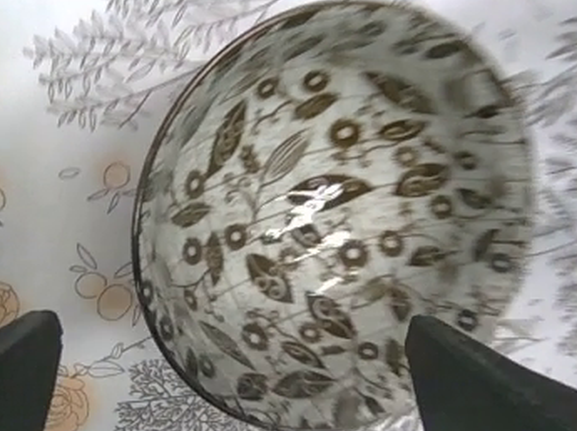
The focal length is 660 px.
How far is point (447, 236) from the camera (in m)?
0.210
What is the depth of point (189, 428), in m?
0.238
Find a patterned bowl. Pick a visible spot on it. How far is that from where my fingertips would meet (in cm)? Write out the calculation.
Where the fingertips would meet: at (231, 331), depth ≈ 14.9 cm
Patterned bowl: at (338, 179), depth ≈ 21.9 cm
Forward = object depth − fingertip depth = 21.9 − 14.9 = 7.0 cm
Right of the fingertips ≈ 3.5 cm
Down from the fingertips ≈ -4.2 cm
Total distance = √(forward² + right² + down²) = √(7.0² + 3.5² + (-4.2)²) = 8.9 cm
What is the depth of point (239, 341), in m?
0.203
